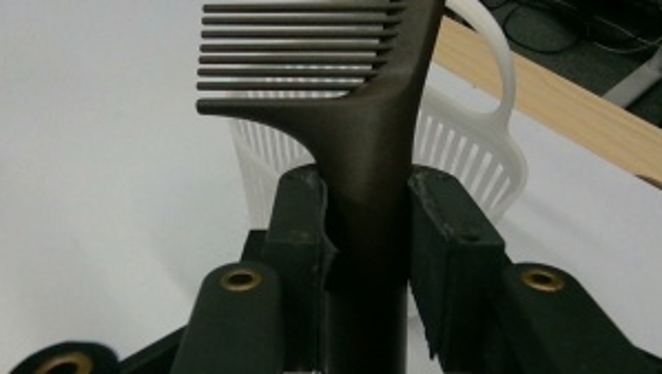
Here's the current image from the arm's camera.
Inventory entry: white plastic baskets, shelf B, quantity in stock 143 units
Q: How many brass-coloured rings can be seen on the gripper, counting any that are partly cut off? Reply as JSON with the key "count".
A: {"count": 3}
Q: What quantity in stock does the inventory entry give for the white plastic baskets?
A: 143 units
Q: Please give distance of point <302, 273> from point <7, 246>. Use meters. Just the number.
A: 0.276
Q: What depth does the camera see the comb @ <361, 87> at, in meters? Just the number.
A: 0.079
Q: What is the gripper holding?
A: The gripper is holding a dark comb by its handle.
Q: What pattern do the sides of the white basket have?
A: Narrow vertical slots
